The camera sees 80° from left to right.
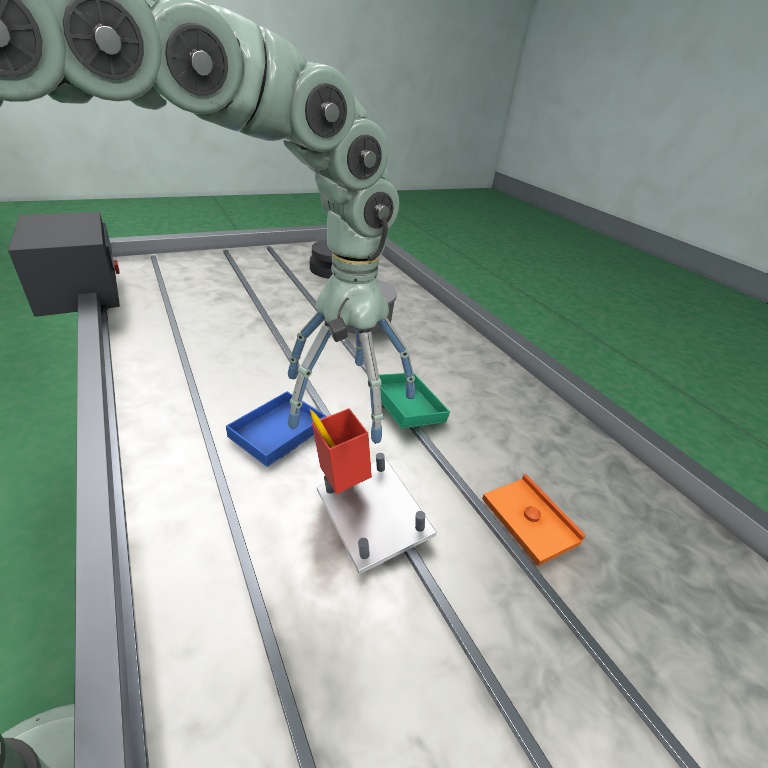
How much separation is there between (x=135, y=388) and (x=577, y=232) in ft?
17.337

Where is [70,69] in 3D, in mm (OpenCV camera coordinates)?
(-210, -210, 306)

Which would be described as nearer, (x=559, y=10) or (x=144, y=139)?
(x=144, y=139)

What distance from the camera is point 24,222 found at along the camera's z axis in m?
1.246

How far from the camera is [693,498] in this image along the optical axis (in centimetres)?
88.6

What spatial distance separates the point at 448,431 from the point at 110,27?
0.831 metres

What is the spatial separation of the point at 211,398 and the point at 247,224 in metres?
3.792

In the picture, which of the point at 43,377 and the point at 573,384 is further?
the point at 43,377

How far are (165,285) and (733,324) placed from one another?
3.997 meters

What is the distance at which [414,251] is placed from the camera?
13.714 ft

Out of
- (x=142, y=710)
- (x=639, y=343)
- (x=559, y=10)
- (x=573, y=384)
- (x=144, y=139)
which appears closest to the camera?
(x=142, y=710)

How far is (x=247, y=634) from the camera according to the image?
24.22 inches

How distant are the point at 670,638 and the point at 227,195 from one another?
5.462 meters

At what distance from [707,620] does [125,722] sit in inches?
31.31

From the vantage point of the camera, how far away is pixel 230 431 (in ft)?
2.919

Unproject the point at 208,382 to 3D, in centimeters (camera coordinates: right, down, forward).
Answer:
(-40.1, -0.3, 104.7)

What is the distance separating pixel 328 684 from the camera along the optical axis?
0.576 metres

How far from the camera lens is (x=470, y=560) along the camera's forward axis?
2.424 ft

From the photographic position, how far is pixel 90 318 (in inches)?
44.36

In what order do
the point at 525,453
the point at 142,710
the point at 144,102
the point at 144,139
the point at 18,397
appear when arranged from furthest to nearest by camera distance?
1. the point at 144,139
2. the point at 18,397
3. the point at 525,453
4. the point at 142,710
5. the point at 144,102

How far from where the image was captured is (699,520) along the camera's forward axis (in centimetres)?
85.3

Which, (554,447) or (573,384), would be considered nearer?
(554,447)

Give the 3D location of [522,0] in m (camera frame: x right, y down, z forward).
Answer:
(1.617, -4.477, 5.344)
